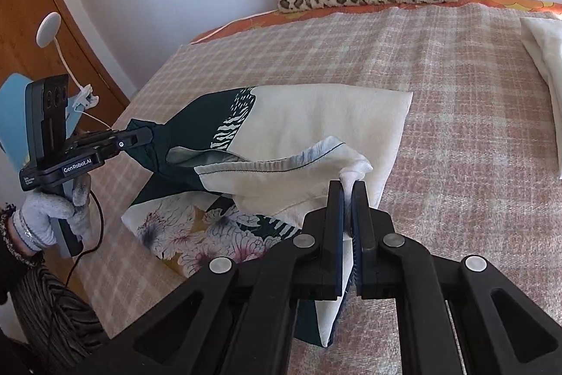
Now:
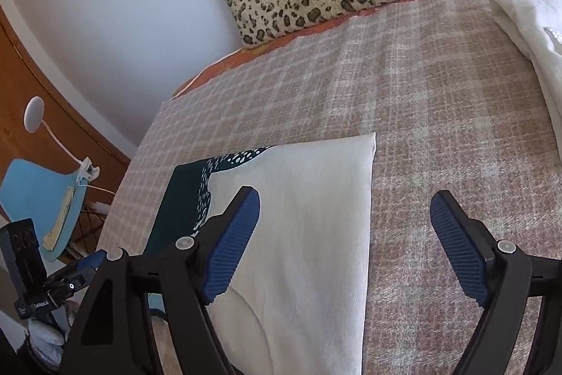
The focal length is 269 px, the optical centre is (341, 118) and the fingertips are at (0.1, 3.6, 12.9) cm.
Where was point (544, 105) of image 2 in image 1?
[551, 121]
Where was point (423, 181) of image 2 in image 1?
[443, 157]
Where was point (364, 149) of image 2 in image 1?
[401, 105]
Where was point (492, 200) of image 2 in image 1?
[499, 185]
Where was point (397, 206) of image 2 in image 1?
[419, 174]
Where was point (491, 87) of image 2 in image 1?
[510, 96]
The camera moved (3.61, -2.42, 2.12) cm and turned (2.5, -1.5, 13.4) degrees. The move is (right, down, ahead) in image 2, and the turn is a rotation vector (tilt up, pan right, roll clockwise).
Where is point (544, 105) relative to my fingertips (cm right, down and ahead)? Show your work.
In image 1: (551, 121)
Lens distortion: too large to triangulate
Estimated depth ≈ 16.4 cm
Right of the camera ≈ 15.6 cm
Down from the camera ≈ -1.0 cm
From the fingertips = (right, down, depth) - fingertips = (15.6, -1.0, 16.4) - (0.1, 3.6, 12.9) = (15.5, -4.6, 3.5) cm
Between the fingers? no
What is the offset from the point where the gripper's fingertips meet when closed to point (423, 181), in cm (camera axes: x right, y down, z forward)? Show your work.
In image 1: (443, 157)
Lens distortion: small
Corrected for the turn = (443, 157) rotated by (-2.5, 1.5, -13.4) degrees = (459, 143)
Parallax in y = 143 - 181 = -38 px
Pixels from centre = 143 - 118 = 25 px
Depth = (focal length * move down - pixels from centre * move ahead) / parallax = (269 * (-2.42) - 25 * 2.12) / (-38) = (-650.98 - 53) / (-38) = -703.98 / (-38) = 18.5 cm
Right of the camera ≈ 5.9 cm
Down from the camera ≈ 4.6 cm
From the fingertips = (right, down, depth) - fingertips = (5.9, 4.6, 18.5) - (0.1, 3.6, 12.9) = (5.8, 1.0, 5.6) cm
Between the fingers? no
